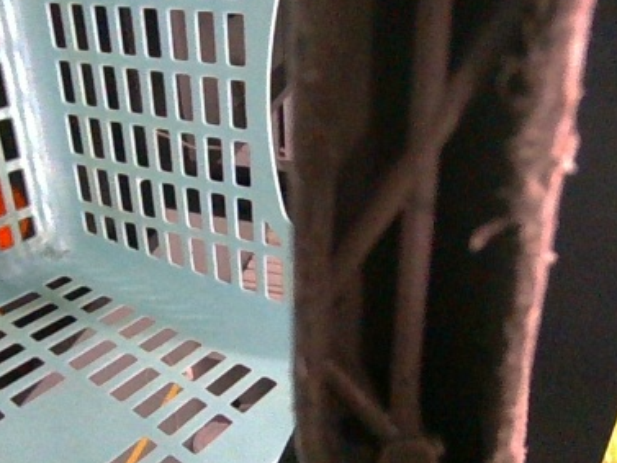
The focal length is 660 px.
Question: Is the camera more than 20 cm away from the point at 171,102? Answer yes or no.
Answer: yes

